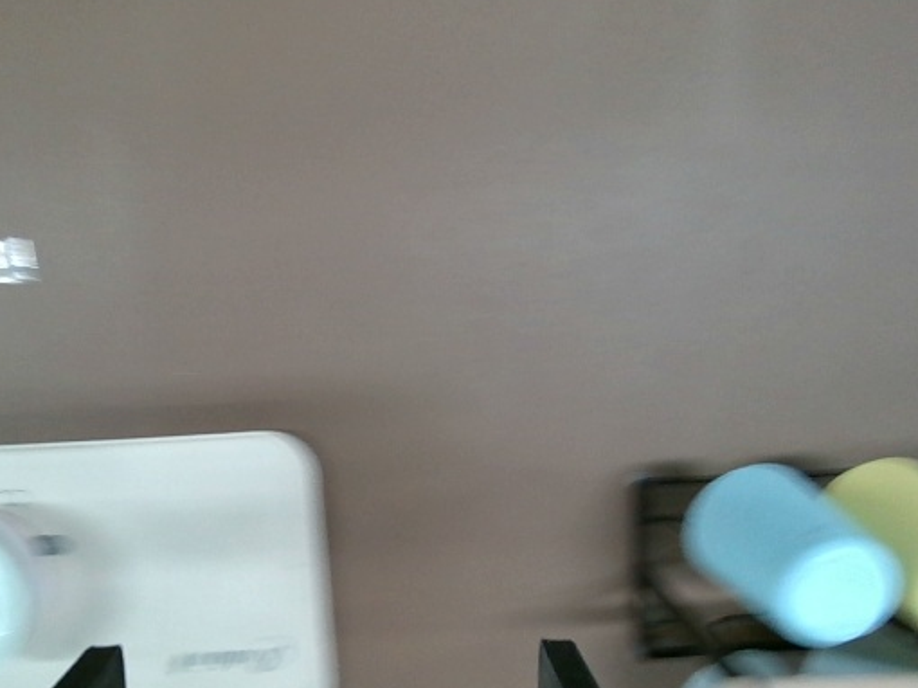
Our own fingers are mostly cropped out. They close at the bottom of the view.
Test item: indicate whether the light blue cup seen at x=764, y=535 is located left or right of the gripper. Return JSON.
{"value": "right"}

With 0.31m more along my pointing direction, would I still be short of the light blue cup seen at x=764, y=535? Return JSON.
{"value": false}

